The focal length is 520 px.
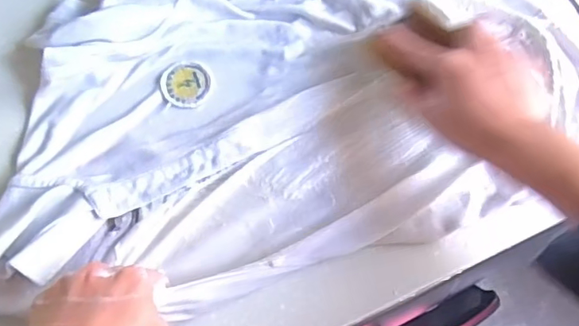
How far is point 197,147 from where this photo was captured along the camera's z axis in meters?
0.407

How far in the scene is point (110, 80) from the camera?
0.439 metres

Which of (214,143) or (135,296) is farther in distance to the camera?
(214,143)

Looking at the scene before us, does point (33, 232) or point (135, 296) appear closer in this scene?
point (135, 296)

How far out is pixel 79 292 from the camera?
0.331 m

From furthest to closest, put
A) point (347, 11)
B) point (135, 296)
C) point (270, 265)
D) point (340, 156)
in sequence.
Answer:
point (347, 11) → point (340, 156) → point (270, 265) → point (135, 296)

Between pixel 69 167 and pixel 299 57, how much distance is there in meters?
0.204

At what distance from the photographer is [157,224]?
0.394 metres

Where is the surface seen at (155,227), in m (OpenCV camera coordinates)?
(-0.098, 0.047, 0.393)

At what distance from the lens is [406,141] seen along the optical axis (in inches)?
16.31

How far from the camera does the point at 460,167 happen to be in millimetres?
395

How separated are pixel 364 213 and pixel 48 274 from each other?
0.225 meters

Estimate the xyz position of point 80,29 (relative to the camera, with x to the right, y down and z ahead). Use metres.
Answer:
(-0.169, -0.110, 0.431)

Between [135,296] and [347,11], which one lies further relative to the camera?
[347,11]

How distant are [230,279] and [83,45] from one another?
0.226 meters

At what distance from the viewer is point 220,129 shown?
418mm

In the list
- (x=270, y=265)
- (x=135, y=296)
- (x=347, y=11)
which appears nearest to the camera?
(x=135, y=296)

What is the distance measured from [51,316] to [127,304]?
0.145ft

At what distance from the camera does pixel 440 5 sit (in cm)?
45.6

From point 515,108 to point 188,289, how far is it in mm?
246

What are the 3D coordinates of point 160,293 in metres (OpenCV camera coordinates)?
(-0.085, 0.086, 0.355)

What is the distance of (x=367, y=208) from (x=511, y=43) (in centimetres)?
20.9

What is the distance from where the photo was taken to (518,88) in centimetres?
34.0
